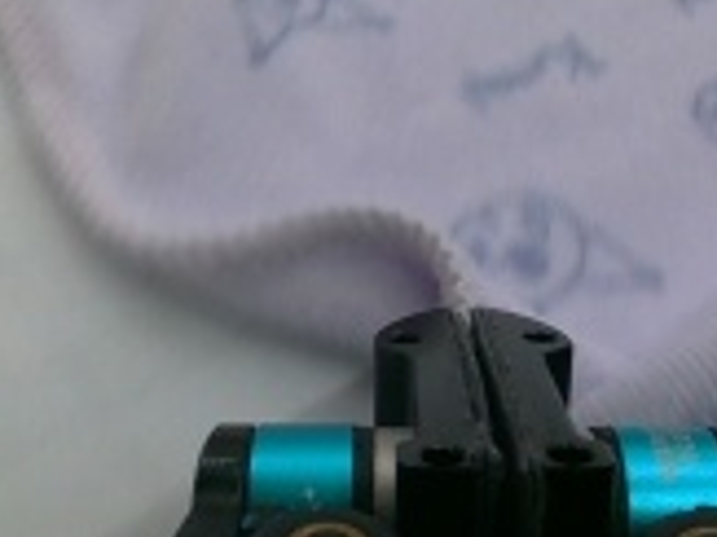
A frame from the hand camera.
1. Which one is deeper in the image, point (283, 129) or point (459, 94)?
I think point (459, 94).
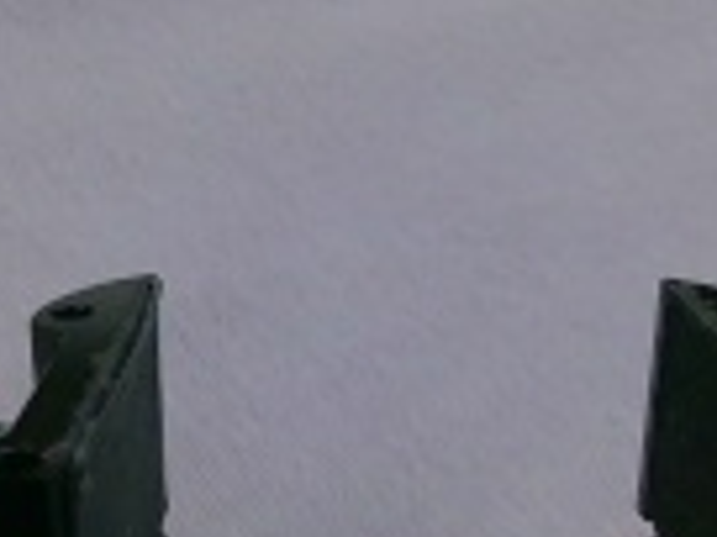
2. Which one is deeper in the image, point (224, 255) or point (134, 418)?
I think point (224, 255).
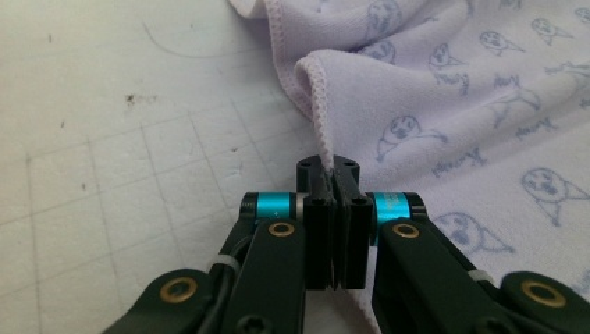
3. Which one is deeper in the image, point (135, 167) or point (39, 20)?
I think point (39, 20).
